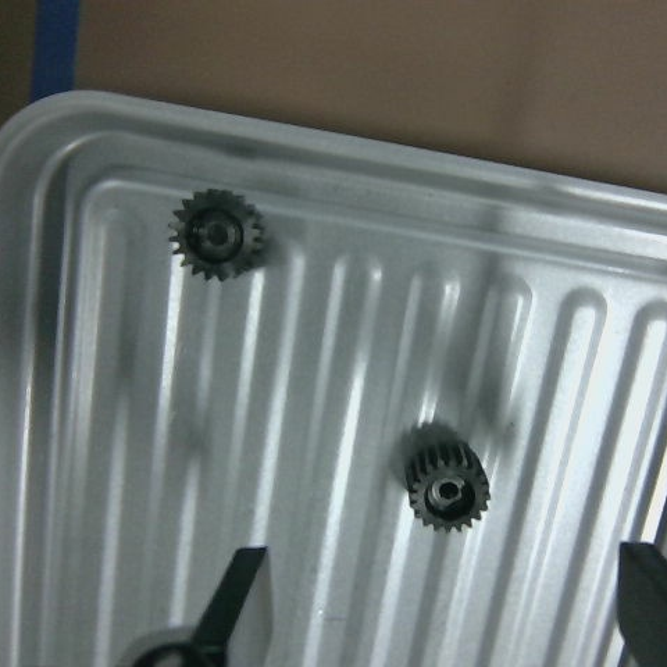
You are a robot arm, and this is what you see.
Input: How much space is there between your fingertips and the ribbed silver tray at column 391, row 159? No need to be exact.
Output: 100 millimeters
